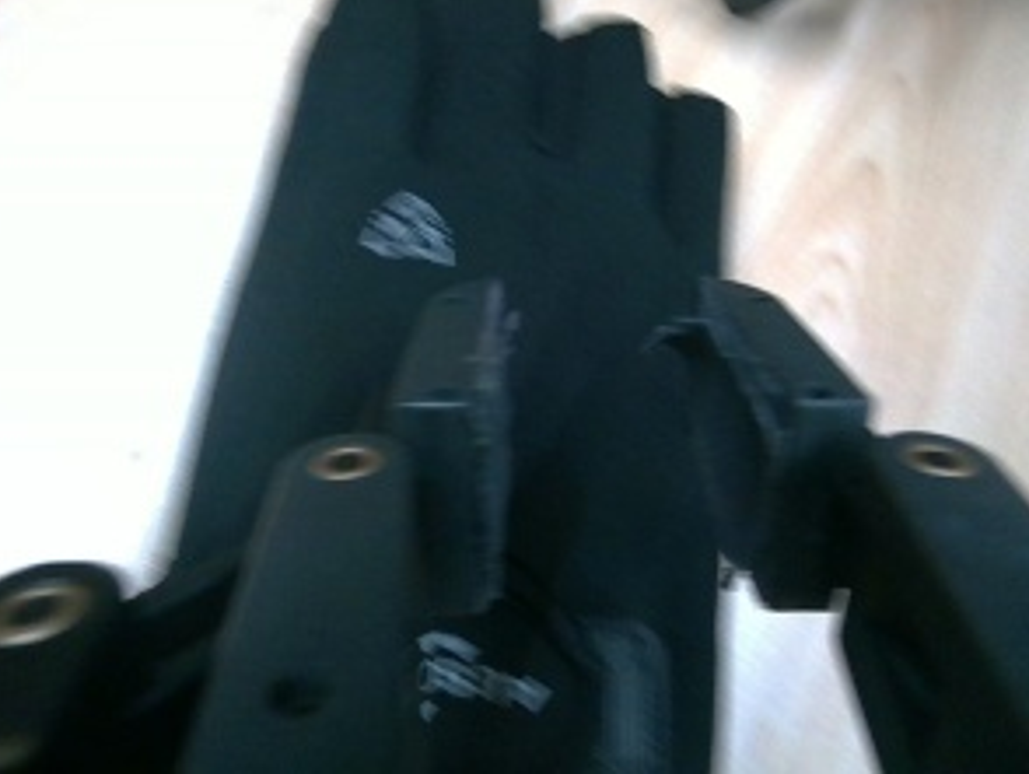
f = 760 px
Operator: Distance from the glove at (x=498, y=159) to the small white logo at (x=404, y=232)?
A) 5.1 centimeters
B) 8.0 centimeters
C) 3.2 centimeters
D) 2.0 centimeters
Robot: C
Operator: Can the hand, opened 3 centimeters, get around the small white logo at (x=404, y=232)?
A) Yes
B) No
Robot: A
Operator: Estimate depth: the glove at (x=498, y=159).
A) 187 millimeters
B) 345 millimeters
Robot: A
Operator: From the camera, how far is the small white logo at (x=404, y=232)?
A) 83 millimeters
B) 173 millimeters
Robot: B
